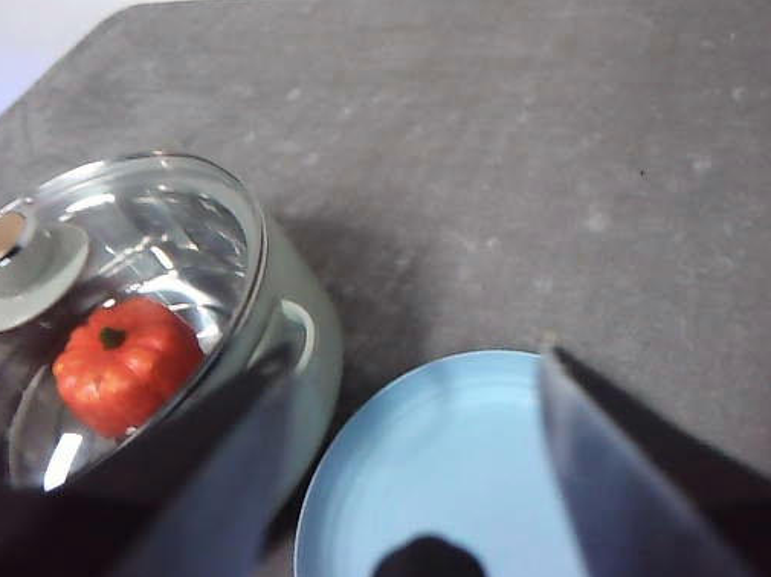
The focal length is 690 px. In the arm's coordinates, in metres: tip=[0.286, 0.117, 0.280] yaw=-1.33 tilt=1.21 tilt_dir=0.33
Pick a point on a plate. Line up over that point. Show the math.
Plate: pixel (438, 472)
Spot straight below the gripper: below the picture
Offset right in the picture ≈ -0.048 m
Offset up in the picture ≈ 0.117 m
Picture right, in the arm's axes = (cos(yaw), sin(yaw)) = (cos(-1.33), sin(-1.33)) = (0.238, -0.971)
Picture up, in the arm's axes = (-sin(yaw), cos(yaw)) = (0.971, 0.238)
Move = offset right * picture right + offset up * picture up = -0.048 * (0.238, -0.971) + 0.117 * (0.971, 0.238) = (0.102, 0.074) m
Goal = tip + move = (0.286, 0.117) + (0.102, 0.074) = (0.388, 0.191) m
Distance to move = sqrt(0.102^2 + 0.074^2) = 0.126 m
Already lined up (within 0.02 m)? 0.126 >= 0.02, so no
